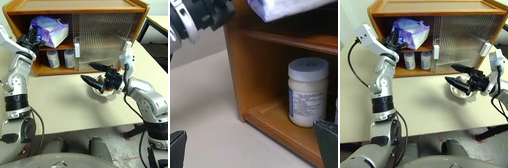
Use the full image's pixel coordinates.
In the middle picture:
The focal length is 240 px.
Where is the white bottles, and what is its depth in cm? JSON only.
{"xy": [308, 91], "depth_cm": 33.0}
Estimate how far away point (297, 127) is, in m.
0.363
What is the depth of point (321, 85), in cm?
32.2
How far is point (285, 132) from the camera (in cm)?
35.0
